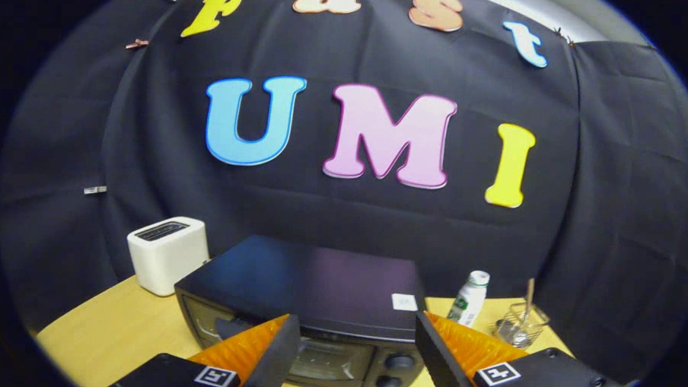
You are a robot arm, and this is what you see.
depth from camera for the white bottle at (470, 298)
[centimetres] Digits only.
39.0
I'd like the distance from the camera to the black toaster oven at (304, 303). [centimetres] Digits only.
25.4
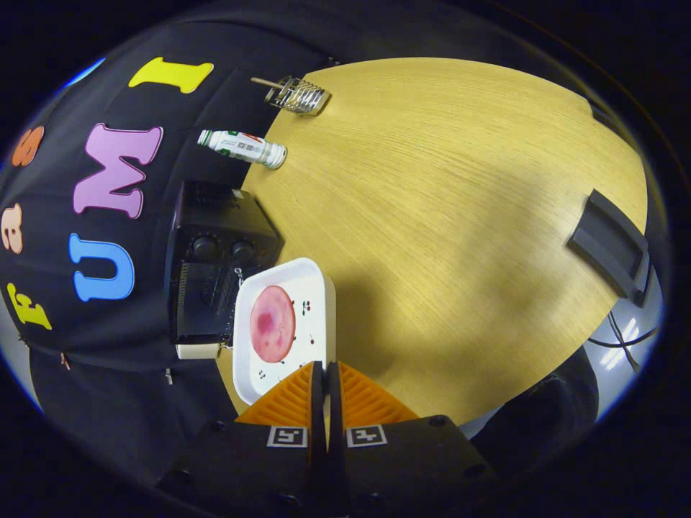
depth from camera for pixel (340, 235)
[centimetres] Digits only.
31.2
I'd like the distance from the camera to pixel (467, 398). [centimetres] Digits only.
16.4
